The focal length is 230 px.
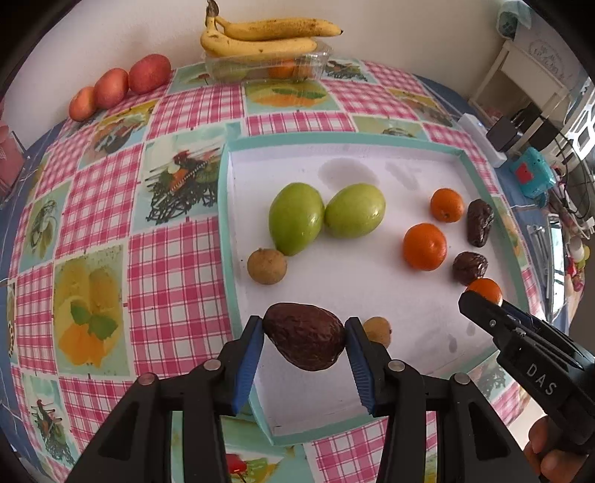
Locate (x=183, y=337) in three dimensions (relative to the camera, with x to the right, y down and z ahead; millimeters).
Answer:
(-86, 55, 145)

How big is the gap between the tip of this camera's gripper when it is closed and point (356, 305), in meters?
0.055

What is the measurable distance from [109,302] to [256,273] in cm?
13.8

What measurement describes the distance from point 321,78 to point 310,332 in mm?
374

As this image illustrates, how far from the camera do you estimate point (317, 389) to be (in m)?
0.143

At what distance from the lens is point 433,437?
0.133 m

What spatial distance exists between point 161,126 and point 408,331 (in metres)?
0.340

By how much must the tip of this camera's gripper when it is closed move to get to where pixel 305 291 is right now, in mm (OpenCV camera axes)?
(3, -13, 34)

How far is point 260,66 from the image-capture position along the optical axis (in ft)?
0.712

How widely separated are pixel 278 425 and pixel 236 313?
88 millimetres

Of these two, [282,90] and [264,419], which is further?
[282,90]

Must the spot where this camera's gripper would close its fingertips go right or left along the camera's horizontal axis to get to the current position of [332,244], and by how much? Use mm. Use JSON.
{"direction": "right", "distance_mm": 25}

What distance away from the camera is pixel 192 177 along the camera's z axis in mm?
189

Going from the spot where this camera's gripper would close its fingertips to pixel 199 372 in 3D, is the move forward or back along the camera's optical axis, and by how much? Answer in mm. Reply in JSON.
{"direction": "back", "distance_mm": 61}

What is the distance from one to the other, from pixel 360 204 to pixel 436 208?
97 millimetres

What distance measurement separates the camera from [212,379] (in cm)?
6.7

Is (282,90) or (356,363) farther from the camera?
(282,90)

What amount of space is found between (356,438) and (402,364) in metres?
0.113

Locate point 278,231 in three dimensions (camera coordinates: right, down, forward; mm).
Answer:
(-15, -20, 151)

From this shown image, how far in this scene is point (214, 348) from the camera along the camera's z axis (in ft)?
0.478

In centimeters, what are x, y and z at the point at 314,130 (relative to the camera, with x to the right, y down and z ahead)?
(1.4, -14.3, 22.2)

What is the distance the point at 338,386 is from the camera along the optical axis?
14.5cm

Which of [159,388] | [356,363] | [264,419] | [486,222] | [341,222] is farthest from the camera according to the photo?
[486,222]

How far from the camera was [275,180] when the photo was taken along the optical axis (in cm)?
19.4

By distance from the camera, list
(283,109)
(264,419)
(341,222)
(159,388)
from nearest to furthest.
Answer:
(159,388) < (264,419) < (341,222) < (283,109)

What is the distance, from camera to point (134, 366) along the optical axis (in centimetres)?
12.9

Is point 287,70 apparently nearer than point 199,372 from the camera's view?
No
